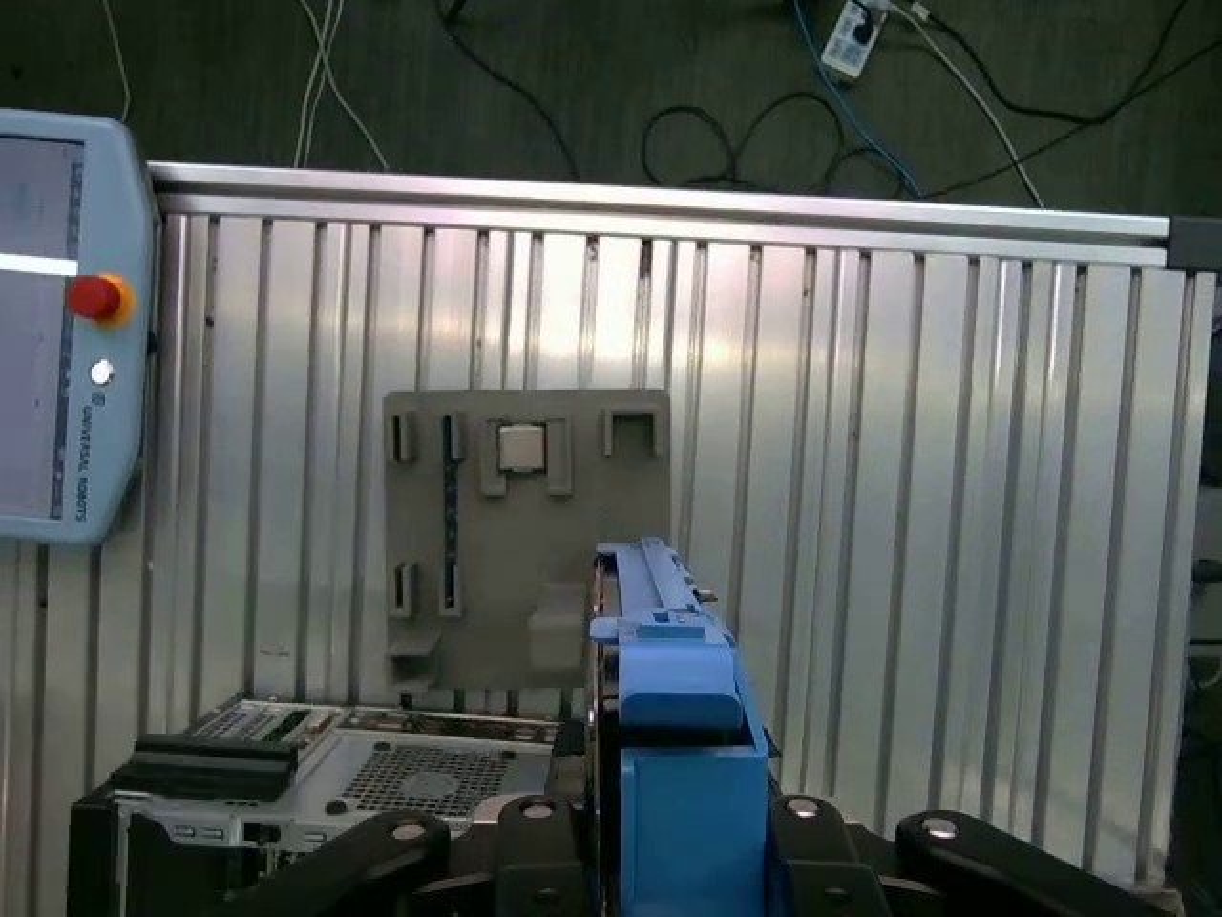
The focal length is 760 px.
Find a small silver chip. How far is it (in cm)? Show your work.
Pixel: (522, 447)
Endpoints: (497, 448), (545, 448)
Span in pixels = 545 - 497 = 48 px
True span ≈ 3.4 cm
Distance = focal length × true span / span in pixels = 760 × 3.4 / 48 = 53.8 cm
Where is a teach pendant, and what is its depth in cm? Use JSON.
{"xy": [60, 323], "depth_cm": 52.3}
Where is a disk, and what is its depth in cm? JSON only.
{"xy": [665, 658], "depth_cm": 11.5}
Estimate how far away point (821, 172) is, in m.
1.40
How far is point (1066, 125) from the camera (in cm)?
138.8
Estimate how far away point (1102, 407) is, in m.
0.56
